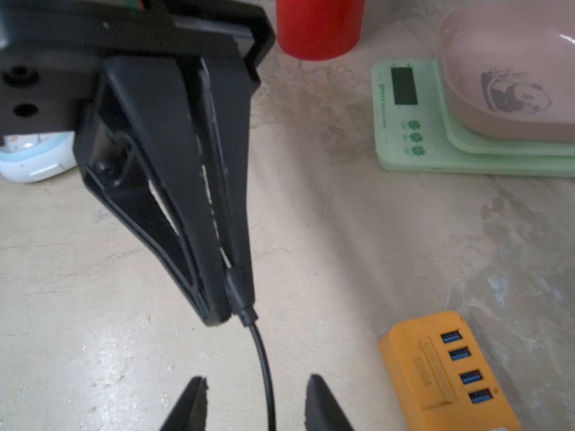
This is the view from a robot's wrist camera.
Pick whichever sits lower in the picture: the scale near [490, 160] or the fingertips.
the fingertips
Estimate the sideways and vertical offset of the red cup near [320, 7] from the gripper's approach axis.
right 6.6 centimetres, then up 12.9 centimetres
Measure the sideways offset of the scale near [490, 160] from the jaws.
right 19.5 centimetres
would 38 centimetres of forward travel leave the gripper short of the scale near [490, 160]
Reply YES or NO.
NO
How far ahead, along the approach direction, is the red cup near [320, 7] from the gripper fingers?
approx. 33.6 centimetres
